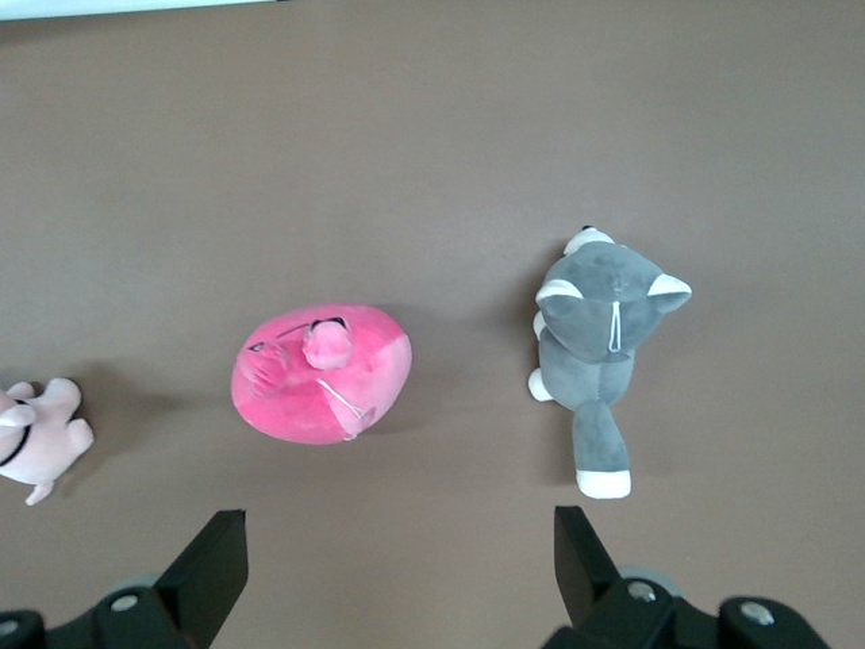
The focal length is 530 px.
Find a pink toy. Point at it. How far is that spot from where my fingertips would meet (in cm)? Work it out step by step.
Where the fingertips would meet: at (401, 517), depth ≈ 16.4 cm
Pink toy: at (325, 372), depth ≈ 44.3 cm
Ahead = object depth − fingertip depth = 44.3 − 16.4 = 27.9 cm
Right of the fingertips ≈ -8.3 cm
Down from the fingertips ≈ -2.1 cm
Distance = √(ahead² + right² + down²) = √(27.9² + (-8.3)² + (-2.1)²) = 29.2 cm
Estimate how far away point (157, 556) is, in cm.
65.6
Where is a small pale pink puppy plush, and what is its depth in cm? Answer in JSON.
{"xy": [34, 446], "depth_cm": 57.5}
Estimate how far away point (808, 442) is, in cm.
62.5
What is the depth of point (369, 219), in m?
0.624
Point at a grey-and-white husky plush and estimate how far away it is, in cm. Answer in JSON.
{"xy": [595, 345], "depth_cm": 49.8}
